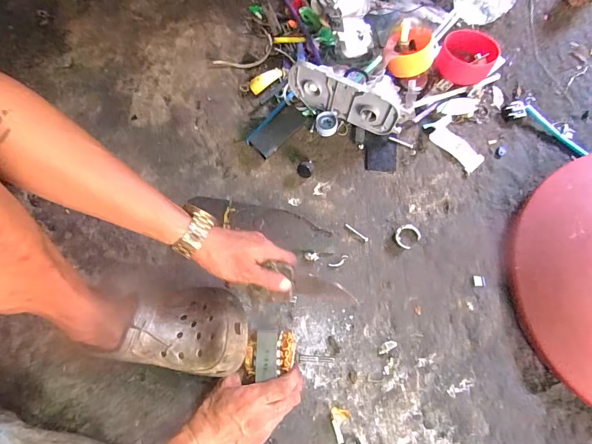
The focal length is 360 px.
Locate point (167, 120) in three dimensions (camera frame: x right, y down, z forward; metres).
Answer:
(-0.227, -0.179, 0.631)

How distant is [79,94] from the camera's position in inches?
25.65

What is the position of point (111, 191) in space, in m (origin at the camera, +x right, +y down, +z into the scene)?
(-0.186, -0.030, 0.361)

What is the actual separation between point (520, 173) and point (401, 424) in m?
0.419

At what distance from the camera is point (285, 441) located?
48.4cm

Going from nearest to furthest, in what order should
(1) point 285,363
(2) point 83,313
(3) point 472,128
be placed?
(2) point 83,313 → (1) point 285,363 → (3) point 472,128

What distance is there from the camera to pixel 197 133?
62.5 cm

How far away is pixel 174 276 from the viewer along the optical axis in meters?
0.559

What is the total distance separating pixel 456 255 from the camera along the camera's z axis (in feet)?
1.764

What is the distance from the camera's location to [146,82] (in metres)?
0.660

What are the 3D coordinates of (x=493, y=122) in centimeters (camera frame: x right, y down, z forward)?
(32.6, -16.4, 58.8)

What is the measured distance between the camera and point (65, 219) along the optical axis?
590mm

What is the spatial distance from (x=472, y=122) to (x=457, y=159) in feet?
0.232

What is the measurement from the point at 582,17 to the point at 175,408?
902 mm

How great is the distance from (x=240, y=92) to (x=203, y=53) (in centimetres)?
10.7

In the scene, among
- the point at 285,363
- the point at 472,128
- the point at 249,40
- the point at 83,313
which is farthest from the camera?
the point at 249,40

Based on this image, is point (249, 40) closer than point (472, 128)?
No

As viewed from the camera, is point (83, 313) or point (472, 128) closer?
point (83, 313)

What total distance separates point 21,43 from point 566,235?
97.4 centimetres

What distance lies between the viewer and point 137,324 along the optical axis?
43.1cm

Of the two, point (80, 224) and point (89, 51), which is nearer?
point (80, 224)

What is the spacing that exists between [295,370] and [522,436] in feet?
1.017

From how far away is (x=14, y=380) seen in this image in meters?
0.521
